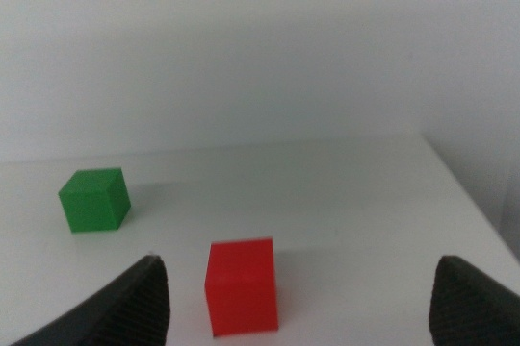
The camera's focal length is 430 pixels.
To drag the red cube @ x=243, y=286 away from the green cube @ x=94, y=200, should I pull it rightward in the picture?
yes
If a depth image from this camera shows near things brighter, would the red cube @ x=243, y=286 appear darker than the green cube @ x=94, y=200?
no
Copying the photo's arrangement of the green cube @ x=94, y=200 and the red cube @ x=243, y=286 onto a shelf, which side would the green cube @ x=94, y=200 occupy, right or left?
left
